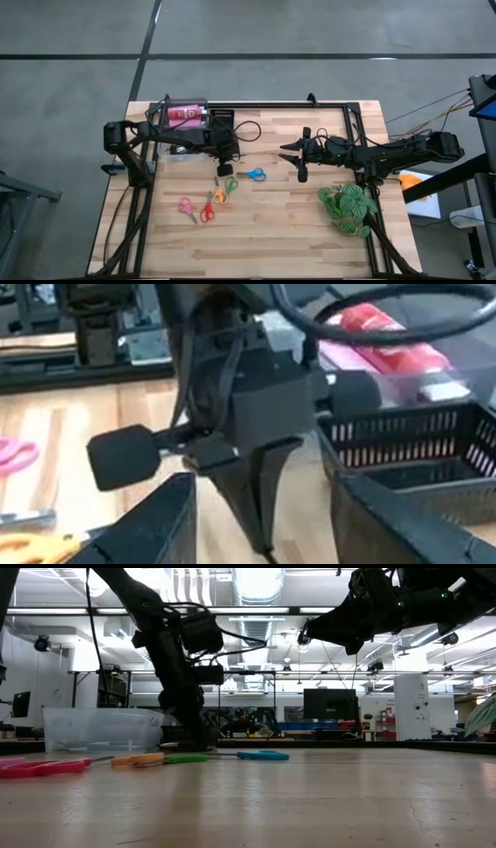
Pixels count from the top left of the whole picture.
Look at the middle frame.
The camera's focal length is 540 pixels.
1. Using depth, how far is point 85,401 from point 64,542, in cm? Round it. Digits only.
24
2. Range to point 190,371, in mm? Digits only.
326
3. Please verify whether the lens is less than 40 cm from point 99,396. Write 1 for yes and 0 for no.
0
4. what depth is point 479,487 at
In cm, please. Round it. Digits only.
39
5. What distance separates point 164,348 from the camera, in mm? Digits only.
665
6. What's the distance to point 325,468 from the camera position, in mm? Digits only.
468
